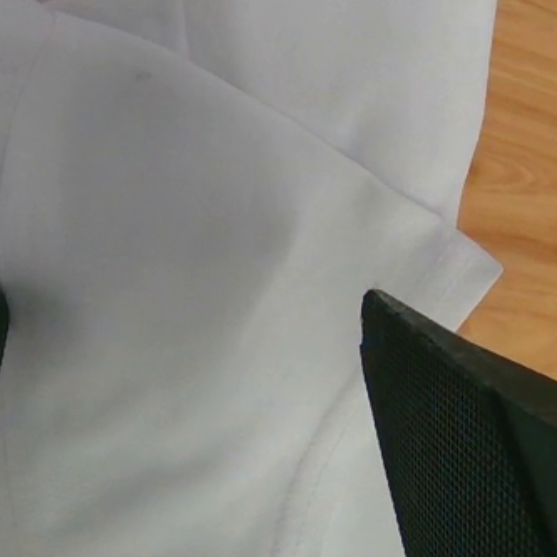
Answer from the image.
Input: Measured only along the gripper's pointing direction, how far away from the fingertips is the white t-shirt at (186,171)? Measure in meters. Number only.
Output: 0.033
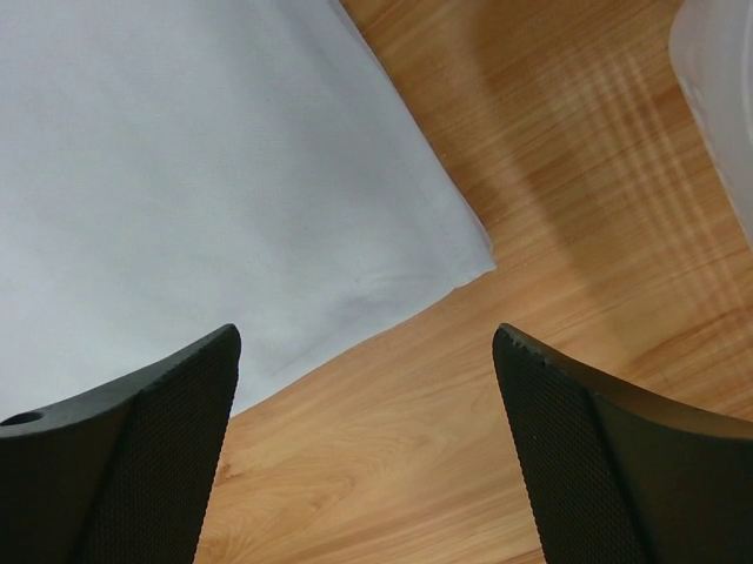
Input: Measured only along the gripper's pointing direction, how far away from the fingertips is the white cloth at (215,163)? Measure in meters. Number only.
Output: 0.063
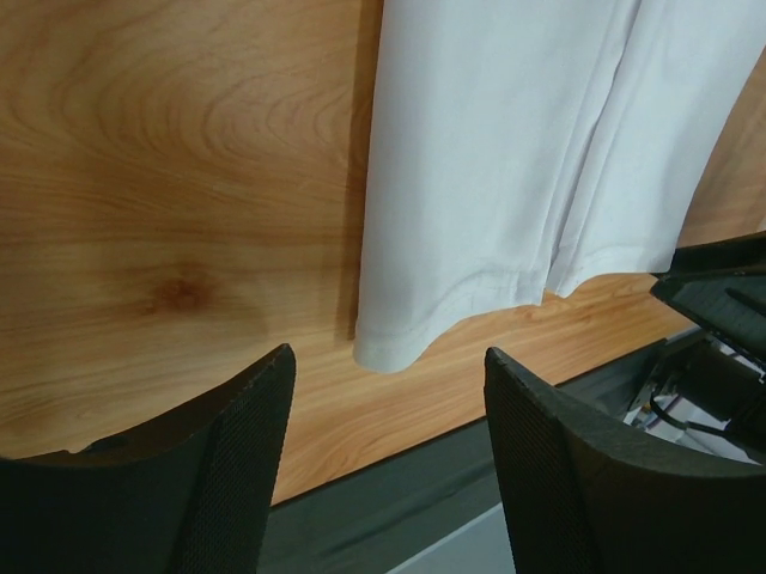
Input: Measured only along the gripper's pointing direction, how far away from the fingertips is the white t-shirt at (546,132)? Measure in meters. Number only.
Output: 0.080
